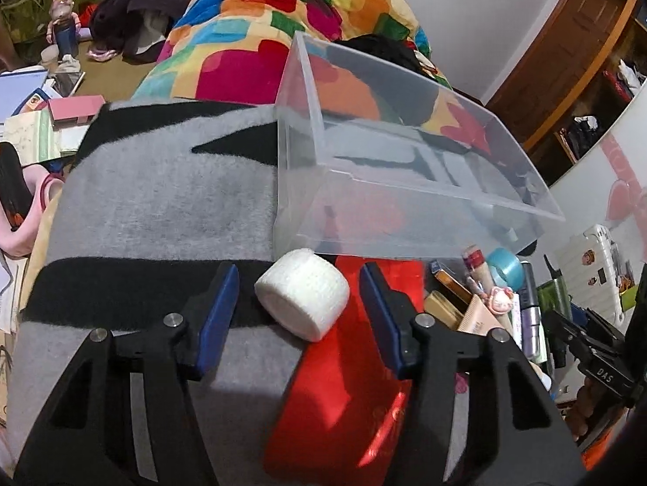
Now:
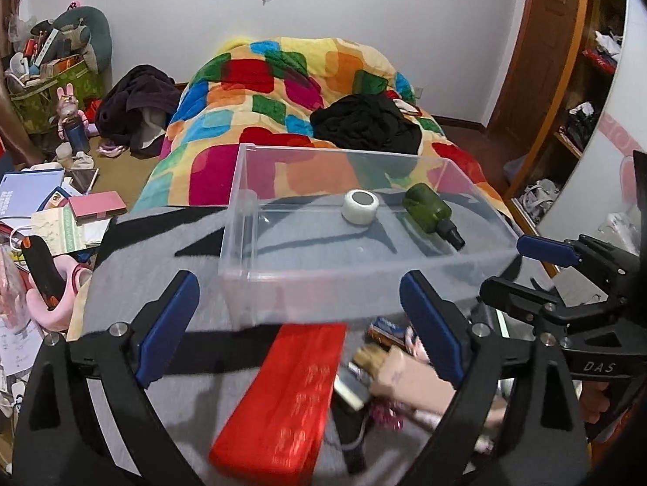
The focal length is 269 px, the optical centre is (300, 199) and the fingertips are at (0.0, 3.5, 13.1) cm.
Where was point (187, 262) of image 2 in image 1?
[210, 160]
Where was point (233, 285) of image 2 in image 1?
[321, 179]
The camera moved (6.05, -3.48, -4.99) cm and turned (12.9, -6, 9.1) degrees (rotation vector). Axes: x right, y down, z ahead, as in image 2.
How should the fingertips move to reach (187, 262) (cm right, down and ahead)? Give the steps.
In image 1: (210, 160)
Lens distortion: too large to triangulate
Estimated depth ≈ 22.0 cm
Right of the camera ≈ -10.0 cm
Down from the camera ≈ 5.5 cm
From the fingertips = (right, down, depth) - fingertips = (-10.0, 5.5, 22.0) - (0.0, 3.5, 13.1) = (-10.0, 2.0, 8.9) cm
If I closed now, would that point be between the fingertips? no
